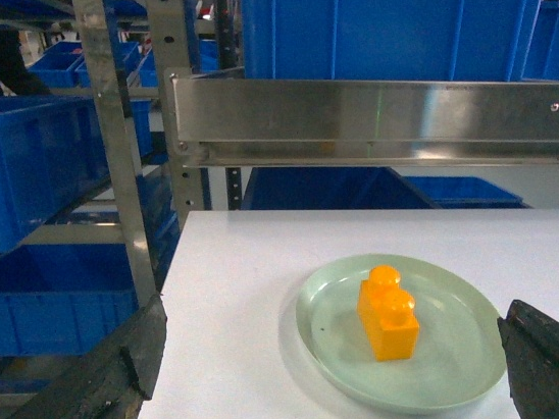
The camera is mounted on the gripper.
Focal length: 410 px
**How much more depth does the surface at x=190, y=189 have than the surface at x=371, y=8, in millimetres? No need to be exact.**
~226mm

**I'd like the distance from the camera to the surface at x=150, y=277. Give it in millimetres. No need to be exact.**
~731mm

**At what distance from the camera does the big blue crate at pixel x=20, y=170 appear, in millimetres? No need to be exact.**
~591mm

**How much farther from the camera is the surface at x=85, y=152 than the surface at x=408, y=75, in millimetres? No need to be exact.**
~337mm

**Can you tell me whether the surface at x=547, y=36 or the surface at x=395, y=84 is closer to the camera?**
The surface at x=395, y=84

